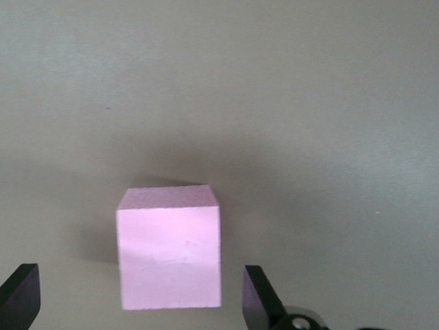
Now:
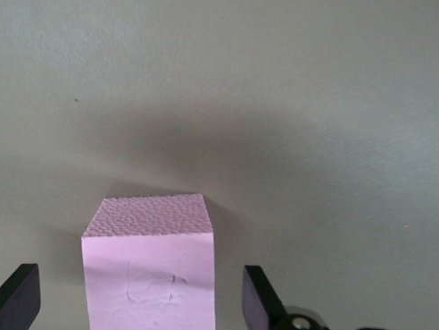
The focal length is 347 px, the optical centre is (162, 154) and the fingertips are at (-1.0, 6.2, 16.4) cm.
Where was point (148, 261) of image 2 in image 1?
[167, 229]
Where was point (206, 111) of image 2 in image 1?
[212, 117]
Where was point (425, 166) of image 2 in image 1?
[389, 163]
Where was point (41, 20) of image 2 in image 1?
[81, 45]
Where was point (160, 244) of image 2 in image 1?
[177, 215]
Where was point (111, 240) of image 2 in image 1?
[139, 211]
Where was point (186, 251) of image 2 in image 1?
[198, 221]
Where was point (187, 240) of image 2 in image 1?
[199, 211]
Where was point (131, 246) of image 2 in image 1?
[155, 216]
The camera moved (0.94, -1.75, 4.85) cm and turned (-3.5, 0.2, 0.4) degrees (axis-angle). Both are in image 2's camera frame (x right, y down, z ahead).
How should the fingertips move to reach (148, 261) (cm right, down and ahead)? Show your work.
In image 1: (167, 229)
Lens distortion: small
With the camera's turn undone = (167, 229) rotated by (3.5, -0.2, -0.4) degrees = (166, 207)
Shift in y = 207 - 261 = -54 px
Pixels from centre = 207 - 154 = 53 px
Depth = (focal length * move down - pixels from centre * move ahead) / shift = (347 * (-1.75) - 53 * 4.85) / (-54) = (-607.25 - 257.05) / (-54) = -864.3 / (-54) = 16.0 cm
Right of the camera = (x - centre x) * depth / focal length = (148 - 162) * 16.0 / 347 = -0.6 cm
Down from the camera = (y - centre y) * depth / focal length = (261 - 154) * 16.0 / 347 = 4.9 cm
From the fingertips = (right, down, depth) - fingertips = (-0.6, 4.9, 16.0) - (-1.0, 6.2, 16.4) = (0.4, -1.3, -0.4) cm
Is that point where the fingertips would close? maybe
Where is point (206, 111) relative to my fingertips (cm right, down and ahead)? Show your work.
In image 1: (212, 117)
Lens distortion: small
With the camera's turn undone = (212, 117) rotated by (3.5, -0.2, -0.4) degrees = (211, 95)
Shift in y = 95 - 111 = -16 px
Pixels from centre = 95 - 154 = -59 px
Depth = (focal length * move down - pixels from centre * move ahead) / shift = (347 * (-1.75) - (-59) * 4.85) / (-16) = (-607.25 - (-286.15)) / (-16) = -321.1 / (-16) = 20.1 cm
Right of the camera = (x - centre x) * depth / focal length = (206 - 162) * 20.1 / 347 = 2.5 cm
Down from the camera = (y - centre y) * depth / focal length = (111 - 154) * 20.1 / 347 = -2.5 cm
From the fingertips = (right, down, depth) - fingertips = (2.5, -2.5, 20.1) - (-1.0, 6.2, 16.4) = (3.5, -8.7, 3.7) cm
Is that point where the fingertips would close? no
